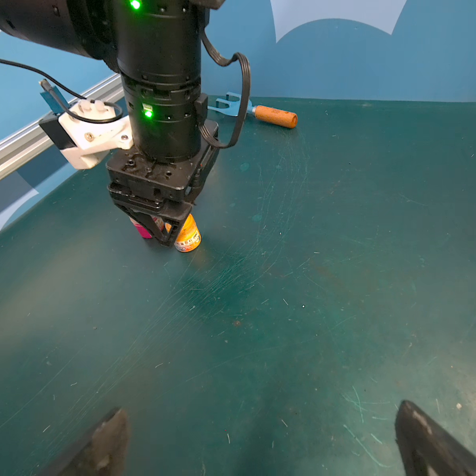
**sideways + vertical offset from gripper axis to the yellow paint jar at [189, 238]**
It's 8.0 centimeters left and 3.1 centimeters down.

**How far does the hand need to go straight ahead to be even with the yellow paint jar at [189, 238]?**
I'd say 22.0 centimeters.

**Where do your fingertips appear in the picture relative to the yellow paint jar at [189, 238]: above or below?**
The fingertips appear below the yellow paint jar at [189, 238] in the picture.

